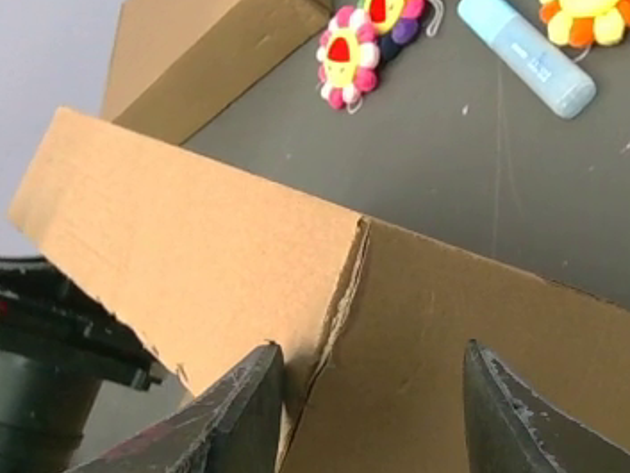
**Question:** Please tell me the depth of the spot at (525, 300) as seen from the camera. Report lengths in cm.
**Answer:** 16.9 cm

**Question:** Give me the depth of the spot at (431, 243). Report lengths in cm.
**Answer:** 15.1 cm

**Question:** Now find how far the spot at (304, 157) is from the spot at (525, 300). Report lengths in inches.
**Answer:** 14.2 in

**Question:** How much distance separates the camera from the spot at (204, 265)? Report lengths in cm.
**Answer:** 19.0 cm

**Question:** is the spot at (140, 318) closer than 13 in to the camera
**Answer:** yes

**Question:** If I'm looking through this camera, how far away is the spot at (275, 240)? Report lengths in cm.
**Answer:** 16.6 cm

